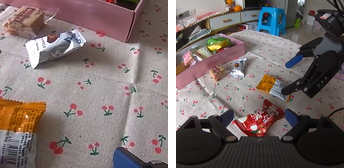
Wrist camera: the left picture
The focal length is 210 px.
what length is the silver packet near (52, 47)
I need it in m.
about 0.062 meters
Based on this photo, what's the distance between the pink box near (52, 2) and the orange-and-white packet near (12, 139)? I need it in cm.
about 18.2 centimeters
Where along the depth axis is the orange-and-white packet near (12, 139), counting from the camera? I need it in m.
about 0.161 meters
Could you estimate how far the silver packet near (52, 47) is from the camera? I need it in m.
about 0.217 meters
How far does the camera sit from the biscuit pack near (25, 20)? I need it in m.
about 0.239 meters
